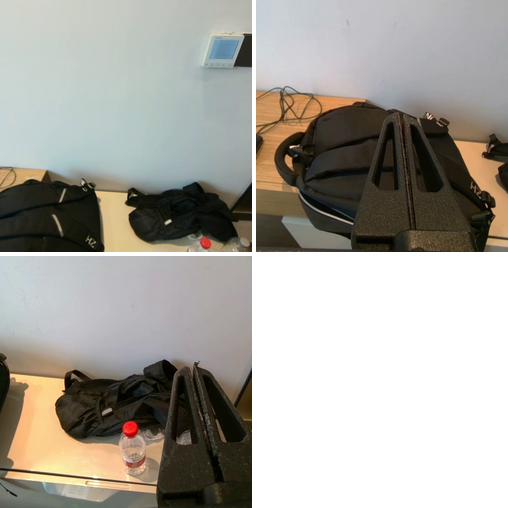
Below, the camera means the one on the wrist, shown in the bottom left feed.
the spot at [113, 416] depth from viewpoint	63.2 centimetres
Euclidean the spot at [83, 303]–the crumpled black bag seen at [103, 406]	29.2 centimetres
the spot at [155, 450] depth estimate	65.0 centimetres
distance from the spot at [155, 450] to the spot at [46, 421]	35.4 centimetres
